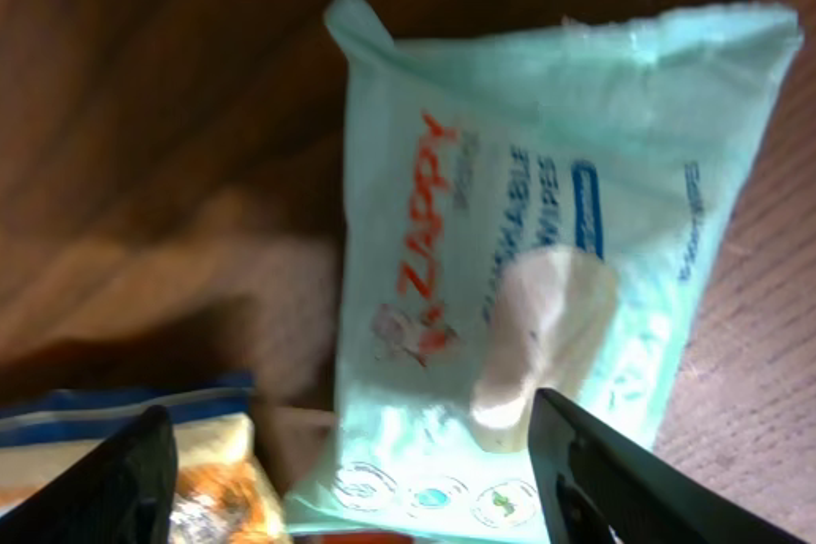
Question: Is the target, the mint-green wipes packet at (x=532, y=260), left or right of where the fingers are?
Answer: right

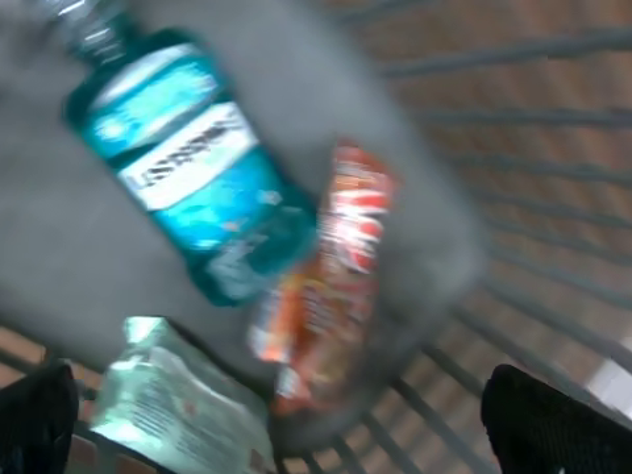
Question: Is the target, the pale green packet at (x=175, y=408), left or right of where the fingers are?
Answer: left

